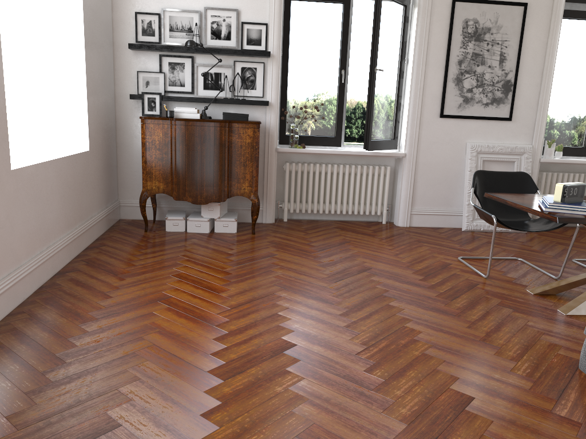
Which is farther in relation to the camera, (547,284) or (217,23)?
(217,23)

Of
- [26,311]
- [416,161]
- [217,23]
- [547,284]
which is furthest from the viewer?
[416,161]

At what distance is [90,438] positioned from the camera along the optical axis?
2035 millimetres

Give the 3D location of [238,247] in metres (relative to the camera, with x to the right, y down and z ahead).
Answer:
(-0.53, 0.17, 4.97)

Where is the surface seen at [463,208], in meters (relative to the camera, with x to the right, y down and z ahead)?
(2.08, -0.26, 6.17)

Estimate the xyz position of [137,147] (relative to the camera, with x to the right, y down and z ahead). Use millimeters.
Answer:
(-1778, -955, 5807)

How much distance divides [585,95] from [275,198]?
4136 mm

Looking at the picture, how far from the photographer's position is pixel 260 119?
19.2 ft

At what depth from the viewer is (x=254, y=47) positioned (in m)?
5.64

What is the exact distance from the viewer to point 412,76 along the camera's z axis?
5895 mm

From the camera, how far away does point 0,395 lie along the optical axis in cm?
231

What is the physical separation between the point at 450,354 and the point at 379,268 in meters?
1.62

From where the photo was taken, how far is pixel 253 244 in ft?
16.7

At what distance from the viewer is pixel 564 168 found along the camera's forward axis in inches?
265

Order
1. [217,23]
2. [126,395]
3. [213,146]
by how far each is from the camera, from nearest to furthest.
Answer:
[126,395], [213,146], [217,23]

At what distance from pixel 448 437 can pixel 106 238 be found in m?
3.95

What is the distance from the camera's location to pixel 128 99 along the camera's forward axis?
5678 millimetres

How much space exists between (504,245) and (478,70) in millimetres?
2081

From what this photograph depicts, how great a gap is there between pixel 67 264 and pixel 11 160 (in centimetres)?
97

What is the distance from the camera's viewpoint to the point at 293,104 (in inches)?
241

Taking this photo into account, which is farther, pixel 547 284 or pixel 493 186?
pixel 493 186

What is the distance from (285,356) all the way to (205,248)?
229cm
